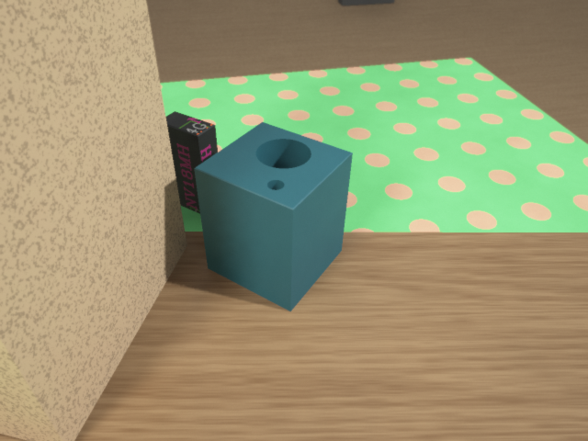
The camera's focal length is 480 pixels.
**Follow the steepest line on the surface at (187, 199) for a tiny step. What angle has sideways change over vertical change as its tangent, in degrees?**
about 0°

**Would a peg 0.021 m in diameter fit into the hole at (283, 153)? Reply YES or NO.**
YES

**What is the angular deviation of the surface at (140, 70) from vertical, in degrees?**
about 0°

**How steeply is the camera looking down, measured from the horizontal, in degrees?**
about 40°

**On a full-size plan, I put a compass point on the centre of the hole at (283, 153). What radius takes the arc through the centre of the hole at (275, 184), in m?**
about 0.030 m

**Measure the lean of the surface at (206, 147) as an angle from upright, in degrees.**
about 0°

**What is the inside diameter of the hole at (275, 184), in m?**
about 0.009 m

